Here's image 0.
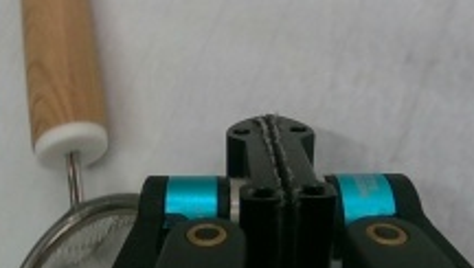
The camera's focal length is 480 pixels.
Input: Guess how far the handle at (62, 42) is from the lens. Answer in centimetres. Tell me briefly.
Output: The scene depth at the handle at (62, 42) is 14.2 cm.
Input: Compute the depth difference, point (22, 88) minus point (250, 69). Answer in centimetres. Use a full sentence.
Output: Point (22, 88) sits deeper in the scene than point (250, 69), by 3.7 cm.
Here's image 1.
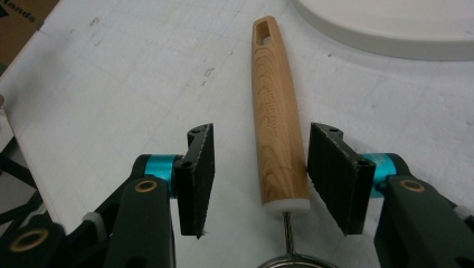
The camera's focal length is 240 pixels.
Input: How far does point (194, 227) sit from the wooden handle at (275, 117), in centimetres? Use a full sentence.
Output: The distance separating the wooden handle at (275, 117) and point (194, 227) is roughly 6.6 cm.
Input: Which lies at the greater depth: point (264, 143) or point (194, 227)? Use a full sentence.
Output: Seen from the camera, of point (264, 143) and point (194, 227) the further one is point (264, 143).
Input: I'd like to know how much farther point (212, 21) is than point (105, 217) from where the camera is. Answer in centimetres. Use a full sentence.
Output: The front-to-back separation from point (105, 217) back to point (212, 21) is 12.8 cm.
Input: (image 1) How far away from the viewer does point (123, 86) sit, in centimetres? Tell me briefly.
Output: In camera coordinates, point (123, 86) has a depth of 21.9 cm.
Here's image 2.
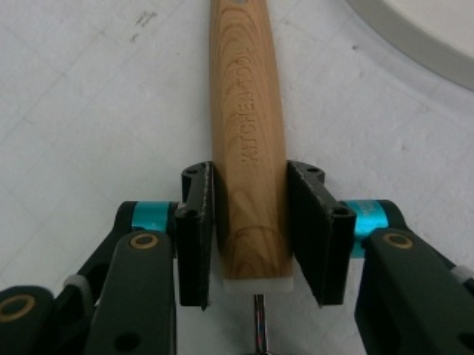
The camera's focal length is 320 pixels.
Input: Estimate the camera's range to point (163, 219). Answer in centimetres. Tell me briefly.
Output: The camera is separated from point (163, 219) by 8.0 cm.
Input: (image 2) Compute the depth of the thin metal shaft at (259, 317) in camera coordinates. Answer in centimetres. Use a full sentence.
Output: The z-distance from the camera to the thin metal shaft at (259, 317) is 8.8 cm.
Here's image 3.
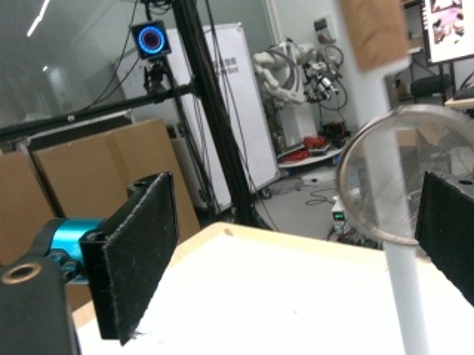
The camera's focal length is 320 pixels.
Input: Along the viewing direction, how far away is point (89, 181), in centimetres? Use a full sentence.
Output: From the look of it, point (89, 181) is 184.1 cm from the camera.
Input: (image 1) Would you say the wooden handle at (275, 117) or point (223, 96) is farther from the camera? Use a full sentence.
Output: Of the two, the wooden handle at (275, 117) and point (223, 96), the farther is point (223, 96).
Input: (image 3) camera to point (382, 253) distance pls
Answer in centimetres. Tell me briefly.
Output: The camera's distance to point (382, 253) comes out to 46.4 cm.
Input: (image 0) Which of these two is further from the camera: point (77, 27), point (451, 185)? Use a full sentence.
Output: Out of point (77, 27) and point (451, 185), the one further from the camera is point (77, 27).
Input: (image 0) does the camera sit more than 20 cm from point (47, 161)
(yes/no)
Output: no
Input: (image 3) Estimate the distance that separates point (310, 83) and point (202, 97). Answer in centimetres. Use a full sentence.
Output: Taking depth into account, point (310, 83) and point (202, 97) are 192.1 cm apart.
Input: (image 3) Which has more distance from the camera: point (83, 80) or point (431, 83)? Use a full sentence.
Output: Ranking point (431, 83) and point (83, 80) by depth, the farther comes out as point (83, 80).
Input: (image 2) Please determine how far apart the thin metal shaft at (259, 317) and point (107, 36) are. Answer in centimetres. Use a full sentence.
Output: The direct distance between the thin metal shaft at (259, 317) and point (107, 36) works out to 12.1 cm.
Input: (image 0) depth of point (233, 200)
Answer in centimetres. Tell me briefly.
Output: Looking through the camera, point (233, 200) is about 8.4 cm away.
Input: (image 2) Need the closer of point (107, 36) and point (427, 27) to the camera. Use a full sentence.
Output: In the comparison between point (107, 36) and point (427, 27), the closer to the camera is point (427, 27).
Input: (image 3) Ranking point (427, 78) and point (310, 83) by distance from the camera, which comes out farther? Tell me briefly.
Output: For point (427, 78) versus point (310, 83), the deeper object is point (310, 83).
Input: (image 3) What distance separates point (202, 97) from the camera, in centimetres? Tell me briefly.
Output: The distance between the lens and point (202, 97) is 148.7 cm.
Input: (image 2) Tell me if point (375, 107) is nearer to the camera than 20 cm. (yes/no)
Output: yes
